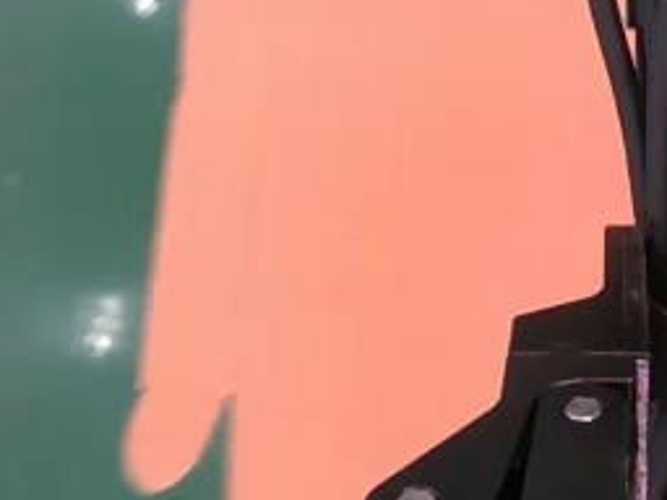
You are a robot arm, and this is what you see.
camera to point x=298, y=272 distance pls
a) 861 mm b) 487 mm
b)
Find the depth of point x=522, y=485.
a) 116 mm b) 410 mm c) 269 mm d) 176 mm
a)
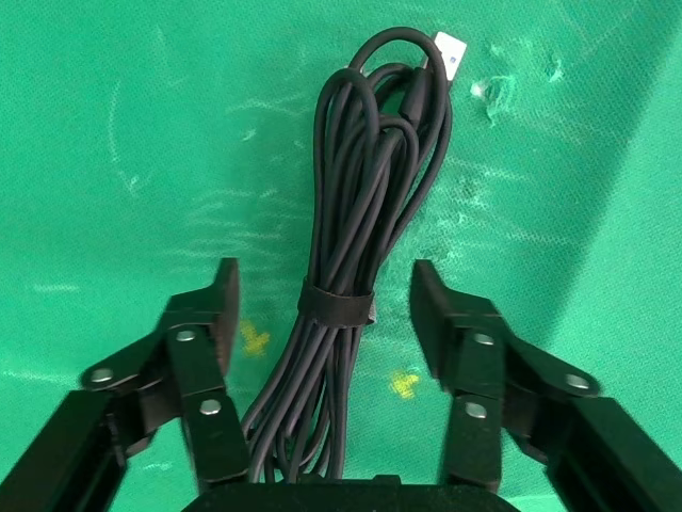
camera to point x=163, y=95 distance pls
a) 45 mm b) 167 mm c) 322 mm d) 87 mm
b)
Find the depth of point x=321, y=207.
a) 161 mm b) 87 mm c) 47 mm
a)
